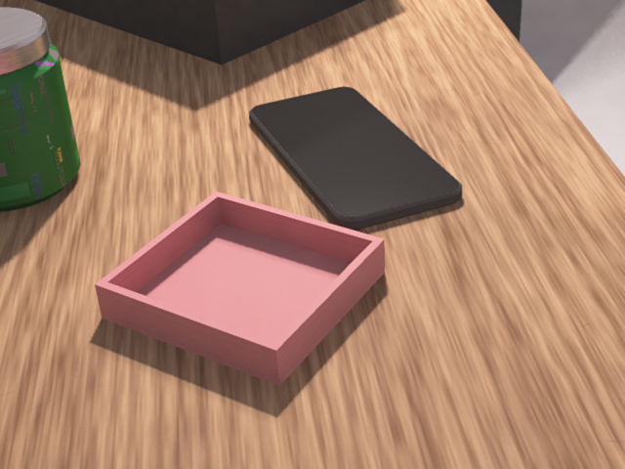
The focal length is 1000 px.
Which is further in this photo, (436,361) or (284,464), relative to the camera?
(436,361)

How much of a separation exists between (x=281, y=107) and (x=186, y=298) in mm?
204

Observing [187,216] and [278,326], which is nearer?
[278,326]

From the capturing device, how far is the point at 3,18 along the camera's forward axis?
0.57 metres

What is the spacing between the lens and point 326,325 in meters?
0.46

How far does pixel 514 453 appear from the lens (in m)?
0.40

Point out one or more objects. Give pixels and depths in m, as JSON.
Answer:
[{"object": "phone", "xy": [354, 158], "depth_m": 0.591}]

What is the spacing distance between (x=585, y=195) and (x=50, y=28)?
1.561ft

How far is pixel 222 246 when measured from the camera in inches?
20.78

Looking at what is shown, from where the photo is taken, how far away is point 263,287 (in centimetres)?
49.5

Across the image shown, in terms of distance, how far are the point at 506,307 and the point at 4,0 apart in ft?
1.97

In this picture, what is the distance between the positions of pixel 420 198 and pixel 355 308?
0.310 ft

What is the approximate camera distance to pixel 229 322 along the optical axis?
0.47m

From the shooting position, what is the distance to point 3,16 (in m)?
0.57

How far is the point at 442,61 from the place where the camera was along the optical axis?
28.53 inches

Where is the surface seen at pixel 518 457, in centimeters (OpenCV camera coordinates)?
(8.1, 8.8, 39.5)

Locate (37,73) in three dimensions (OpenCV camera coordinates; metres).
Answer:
(-0.150, -0.088, 0.546)

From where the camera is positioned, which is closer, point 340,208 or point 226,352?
point 226,352
